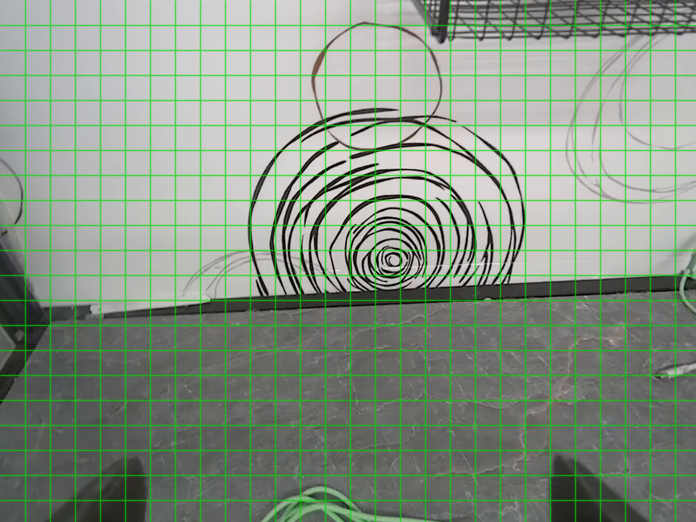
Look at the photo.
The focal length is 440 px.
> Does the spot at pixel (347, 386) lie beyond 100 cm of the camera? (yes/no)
no
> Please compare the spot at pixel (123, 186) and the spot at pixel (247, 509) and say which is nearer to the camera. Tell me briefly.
the spot at pixel (247, 509)
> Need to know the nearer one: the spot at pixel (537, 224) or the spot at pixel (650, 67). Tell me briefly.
The spot at pixel (650, 67), I think.
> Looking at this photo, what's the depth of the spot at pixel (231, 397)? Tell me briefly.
41.5 cm, roughly.
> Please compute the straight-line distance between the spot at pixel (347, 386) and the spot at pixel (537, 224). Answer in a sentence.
It's about 27.7 cm.
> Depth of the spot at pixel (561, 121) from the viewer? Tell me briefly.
42.5 cm from the camera.
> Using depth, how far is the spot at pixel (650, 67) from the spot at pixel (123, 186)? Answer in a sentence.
I get 53.1 cm.
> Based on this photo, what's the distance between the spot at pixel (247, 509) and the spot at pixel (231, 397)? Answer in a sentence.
I get 9.6 cm.
